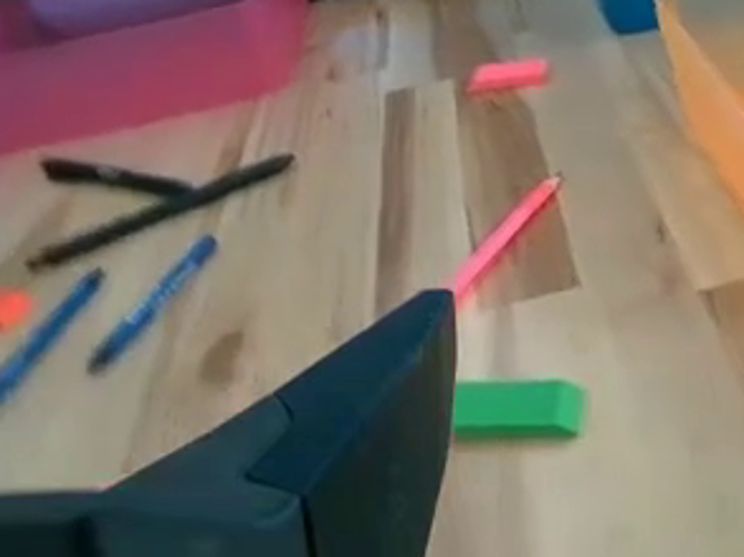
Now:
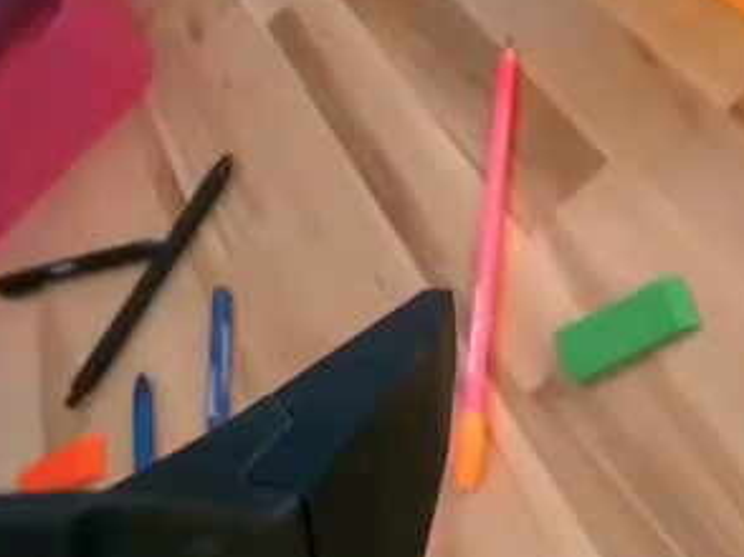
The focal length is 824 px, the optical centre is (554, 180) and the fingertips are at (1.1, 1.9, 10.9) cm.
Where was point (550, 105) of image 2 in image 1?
[561, 228]
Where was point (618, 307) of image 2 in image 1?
[516, 385]
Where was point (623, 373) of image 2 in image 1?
[486, 445]
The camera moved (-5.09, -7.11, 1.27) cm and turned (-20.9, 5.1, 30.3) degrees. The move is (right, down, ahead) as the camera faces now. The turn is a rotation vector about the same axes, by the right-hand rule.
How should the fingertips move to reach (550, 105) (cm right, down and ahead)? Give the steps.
Match in image 1: (561, 228)
Lens distortion: small
Without the rotation = (561, 228) rotated by (20.9, -5.1, -30.3) degrees = (432, -58)
Disparity in y = -58 - 105 = -163 px
Pixels from centre = -58 - 180 = -238 px
Depth = (focal length * move down - pixels from centre * move ahead) / disparity = (824 * (-7.11) - (-238) * 1.27) / (-163) = (-5858.64 - (-302.26)) / (-163) = -5556.38 / (-163) = 34.1 cm
Right of the camera = (x - centre x) * depth / focal length = (550 - 554) * 34.1 / 824 = -0.2 cm
Down from the camera = (y - centre y) * depth / focal length = (105 - 180) * 34.1 / 824 = -3.1 cm
Offset = (right, down, depth) - fingertips = (-0.2, -3.1, 34.1) - (1.1, 1.9, 10.9) = (-1.3, -5.0, 23.2) cm
Between the fingers? no
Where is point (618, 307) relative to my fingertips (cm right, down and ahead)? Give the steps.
Match in image 1: (516, 385)
Lens distortion: small
Without the rotation = (516, 385) rotated by (20.9, -5.1, -30.3) degrees = (476, 104)
Disparity in y = 104 - 307 = -203 px
Pixels from centre = 104 - 180 = -76 px
Depth = (focal length * move down - pixels from centre * move ahead) / disparity = (824 * (-7.11) - (-76) * 1.27) / (-203) = (-5858.64 - (-96.52)) / (-203) = -5762.12 / (-203) = 28.4 cm
Right of the camera = (x - centre x) * depth / focal length = (618 - 554) * 28.4 / 824 = 2.2 cm
Down from the camera = (y - centre y) * depth / focal length = (307 - 180) * 28.4 / 824 = 4.4 cm
Offset = (right, down, depth) - fingertips = (2.2, 4.4, 28.4) - (1.1, 1.9, 10.9) = (1.1, 2.5, 17.5) cm
Between the fingers? no
